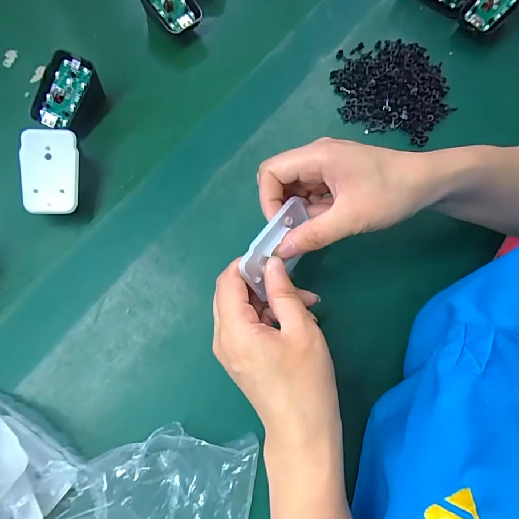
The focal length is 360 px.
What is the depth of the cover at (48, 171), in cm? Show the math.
Edge pixels: (48, 129), (48, 214)
True size ≈ 7.1 cm
Size in the image = 214 - 129 = 85 px
Distance = focal length × true size / size in the image = 360 × 7.1 / 85 = 30.1 cm
